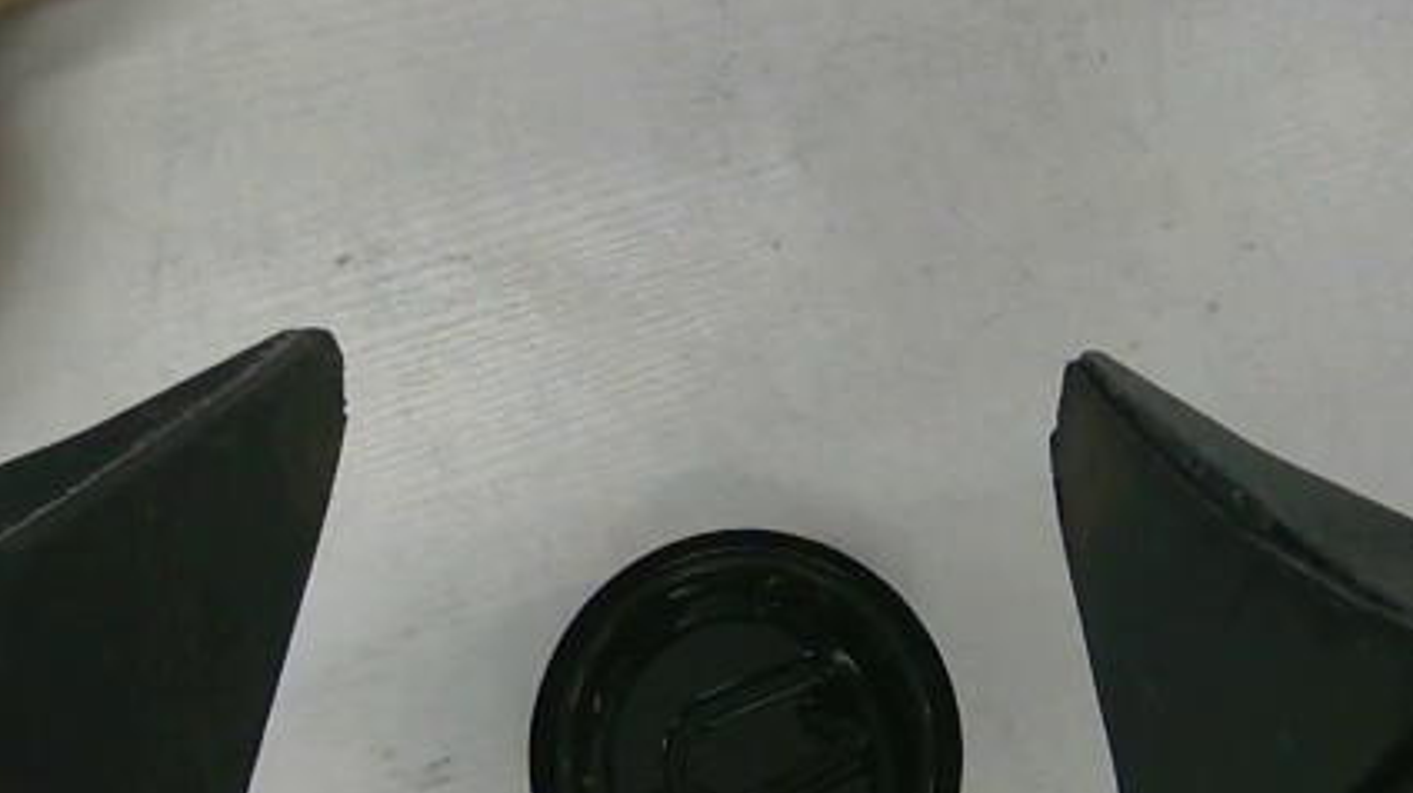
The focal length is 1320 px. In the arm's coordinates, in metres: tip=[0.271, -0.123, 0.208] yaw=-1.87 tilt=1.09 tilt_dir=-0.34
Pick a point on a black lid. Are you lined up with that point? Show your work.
Black lid: pixel (748, 754)
Spot straight below the gripper: (668, 440)
Gap right in the picture ≈ 0.018 m
Gap up in the picture ≈ -0.069 m
Picture right, in the arm's axes = (cos(yaw), sin(yaw)) = (cos(-1.87), sin(-1.87)) = (-0.295, -0.956)
Picture up, in the arm's axes = (-sin(yaw), cos(yaw)) = (0.956, -0.295)
Move = gap right × picture right + gap up × picture up = 0.018 × (-0.295, -0.956) + (-0.069) × (0.956, -0.295) = (-0.071, 0.003) m
Goal = tip + move = (0.271, -0.123) + (-0.071, 0.003) = (0.200, -0.120) m
Distance to move = √((-0.071)² + 0.003²) = 0.071 m
Lined up (within 0.02 m)? 0.071 ≥ 0.02, so no
